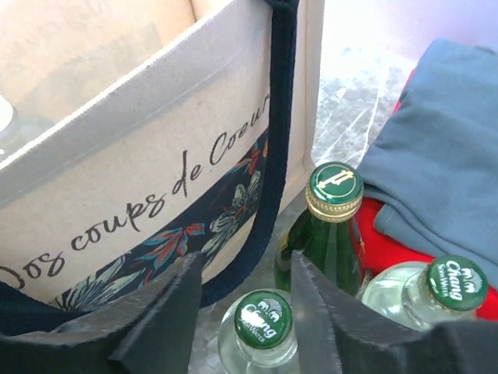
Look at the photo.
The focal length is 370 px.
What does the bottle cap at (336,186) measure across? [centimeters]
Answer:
Maybe 2.7 cm.
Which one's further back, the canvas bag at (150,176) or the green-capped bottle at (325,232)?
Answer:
the green-capped bottle
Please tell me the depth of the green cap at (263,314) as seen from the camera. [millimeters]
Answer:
It's about 164 mm away.
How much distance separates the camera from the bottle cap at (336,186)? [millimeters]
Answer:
Close to 172 mm.
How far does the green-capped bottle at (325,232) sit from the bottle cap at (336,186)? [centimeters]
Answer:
Around 3.4 cm, point to point.
